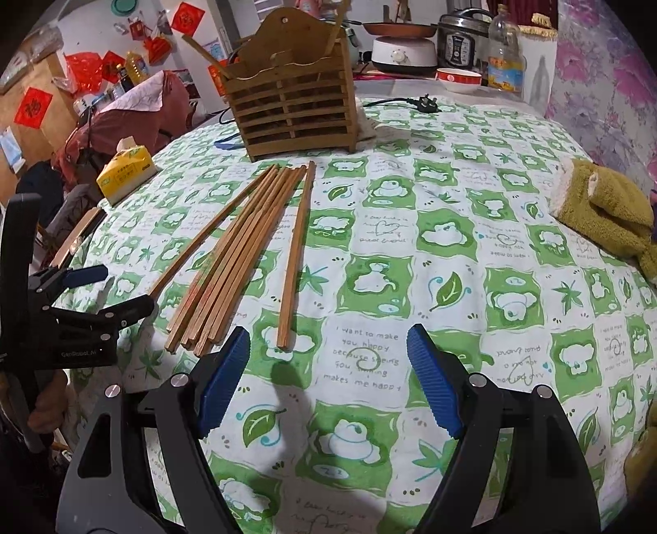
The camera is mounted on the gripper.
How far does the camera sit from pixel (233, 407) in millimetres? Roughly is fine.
113
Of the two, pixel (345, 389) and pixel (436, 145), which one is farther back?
pixel (436, 145)
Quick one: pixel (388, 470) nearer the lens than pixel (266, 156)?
Yes.
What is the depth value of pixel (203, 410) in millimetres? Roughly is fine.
63
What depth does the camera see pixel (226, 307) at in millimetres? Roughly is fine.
154
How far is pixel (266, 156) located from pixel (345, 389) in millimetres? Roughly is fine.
297
